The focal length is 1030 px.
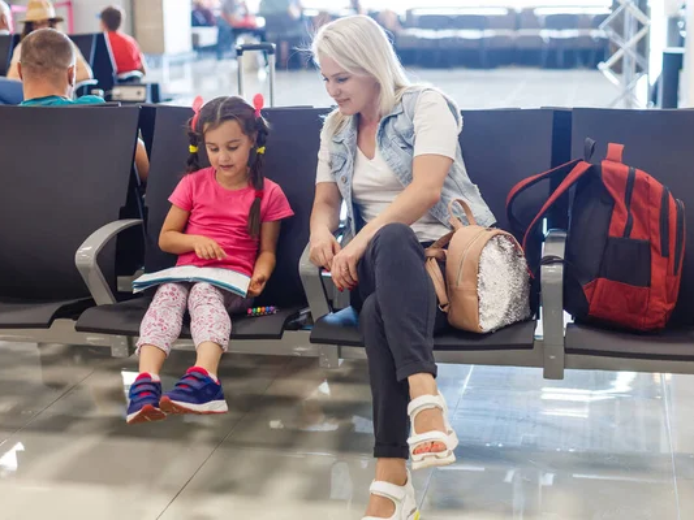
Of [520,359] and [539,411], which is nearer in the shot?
[520,359]

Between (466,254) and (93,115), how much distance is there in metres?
1.37

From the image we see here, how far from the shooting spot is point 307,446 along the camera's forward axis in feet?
8.67

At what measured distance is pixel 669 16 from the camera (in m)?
6.65

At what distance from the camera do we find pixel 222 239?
110 inches

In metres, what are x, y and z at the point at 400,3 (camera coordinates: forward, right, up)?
(17.13, 0.88, 4.26)

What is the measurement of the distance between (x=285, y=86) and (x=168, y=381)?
998 centimetres

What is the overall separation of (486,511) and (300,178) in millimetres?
1119

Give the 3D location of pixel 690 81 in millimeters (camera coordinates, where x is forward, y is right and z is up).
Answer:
(4137, 1375, 716)

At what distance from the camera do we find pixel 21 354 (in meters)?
3.45

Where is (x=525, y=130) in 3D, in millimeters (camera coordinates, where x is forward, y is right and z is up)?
(2804, 484, 351)

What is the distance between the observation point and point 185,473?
251 cm

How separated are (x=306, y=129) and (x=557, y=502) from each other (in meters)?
1.28

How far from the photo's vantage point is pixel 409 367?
211 centimetres

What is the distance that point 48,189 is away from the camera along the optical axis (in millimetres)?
3120

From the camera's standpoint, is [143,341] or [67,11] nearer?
[143,341]

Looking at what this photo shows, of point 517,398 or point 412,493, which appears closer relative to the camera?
point 412,493

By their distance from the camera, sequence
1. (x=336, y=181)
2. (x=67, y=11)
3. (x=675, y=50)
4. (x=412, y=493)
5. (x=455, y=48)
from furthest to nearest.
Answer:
(x=455, y=48) > (x=67, y=11) > (x=675, y=50) > (x=336, y=181) > (x=412, y=493)

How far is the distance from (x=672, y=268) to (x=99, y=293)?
1449 mm

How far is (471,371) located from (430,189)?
0.96m

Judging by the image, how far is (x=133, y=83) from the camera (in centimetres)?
711

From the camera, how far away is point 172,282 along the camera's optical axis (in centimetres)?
266

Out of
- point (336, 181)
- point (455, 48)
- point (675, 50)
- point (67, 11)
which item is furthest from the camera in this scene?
point (455, 48)
